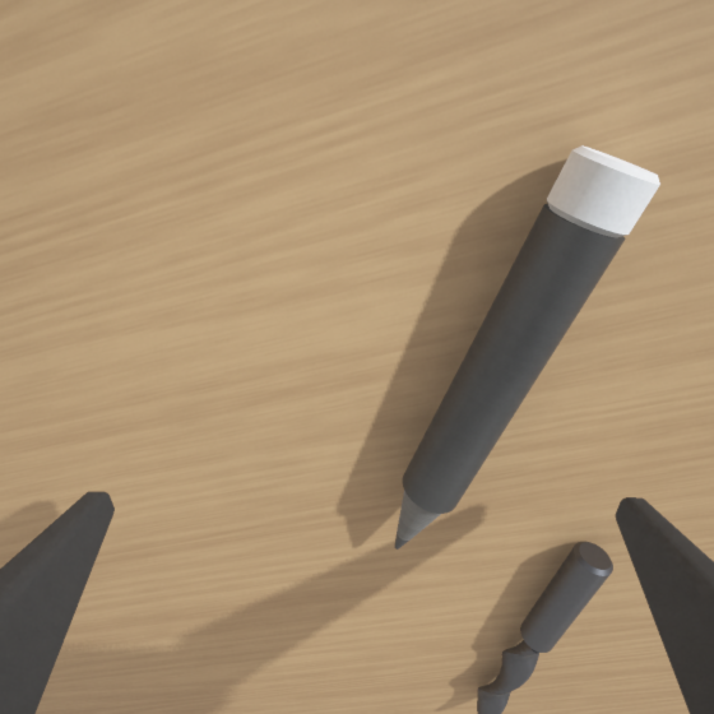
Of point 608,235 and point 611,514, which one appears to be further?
point 611,514

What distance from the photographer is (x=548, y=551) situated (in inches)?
5.46

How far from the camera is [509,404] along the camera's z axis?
0.094 m

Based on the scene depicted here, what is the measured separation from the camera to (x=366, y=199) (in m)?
0.088

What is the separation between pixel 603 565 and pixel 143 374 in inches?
4.91

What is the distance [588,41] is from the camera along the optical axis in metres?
0.074

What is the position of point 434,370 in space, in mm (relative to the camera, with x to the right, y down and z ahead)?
(17, 3, 107)

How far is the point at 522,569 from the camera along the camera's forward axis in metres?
0.143

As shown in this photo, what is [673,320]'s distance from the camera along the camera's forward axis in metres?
0.099

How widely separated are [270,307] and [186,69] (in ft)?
0.141

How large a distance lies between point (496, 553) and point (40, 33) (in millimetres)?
152

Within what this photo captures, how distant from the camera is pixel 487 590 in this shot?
0.150 meters

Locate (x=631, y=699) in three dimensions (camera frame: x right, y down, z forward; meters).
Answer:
(0.102, 0.127, 0.183)

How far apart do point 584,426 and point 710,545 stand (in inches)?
2.38

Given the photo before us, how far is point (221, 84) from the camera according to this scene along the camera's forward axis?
0.259 feet

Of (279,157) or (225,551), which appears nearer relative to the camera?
(279,157)

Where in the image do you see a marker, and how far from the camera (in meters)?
(524, 327), 0.085 meters
